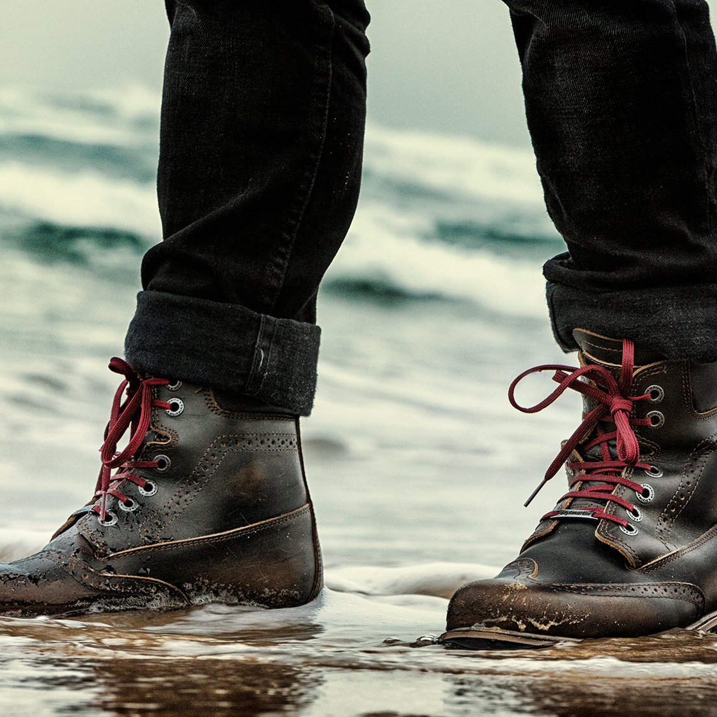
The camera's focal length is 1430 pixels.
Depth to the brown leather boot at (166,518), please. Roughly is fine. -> 999 millimeters
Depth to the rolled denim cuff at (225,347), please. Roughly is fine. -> 993 millimeters
